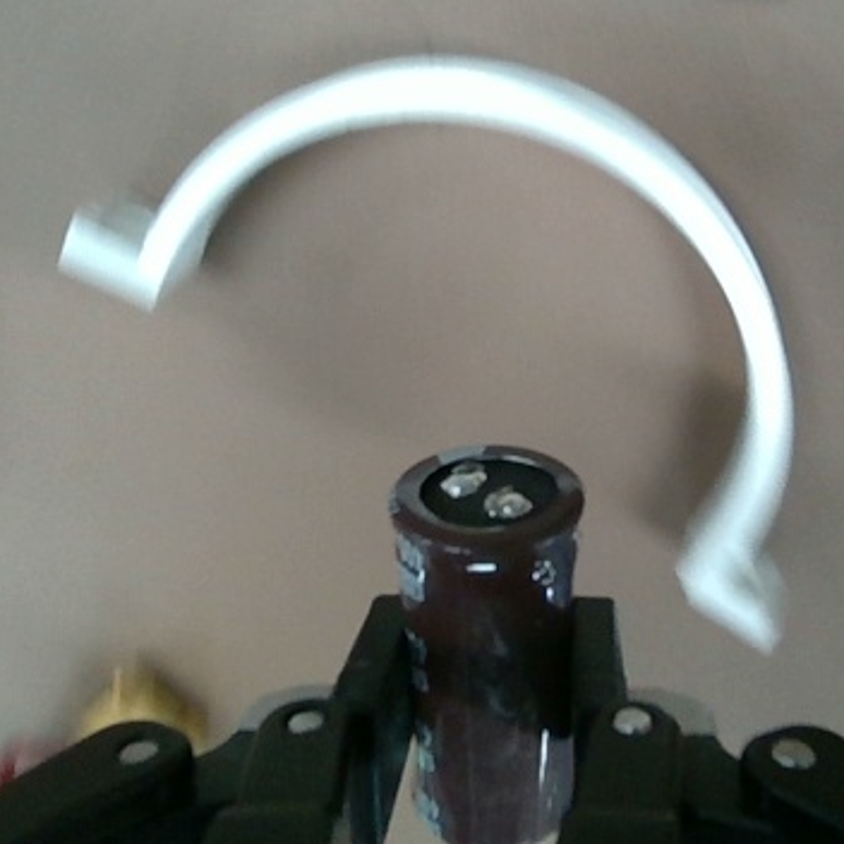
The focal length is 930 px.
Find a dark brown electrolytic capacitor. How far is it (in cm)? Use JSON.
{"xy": [487, 672], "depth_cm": 14.1}
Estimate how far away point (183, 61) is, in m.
0.222
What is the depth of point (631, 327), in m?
0.235
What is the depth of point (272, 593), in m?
0.285
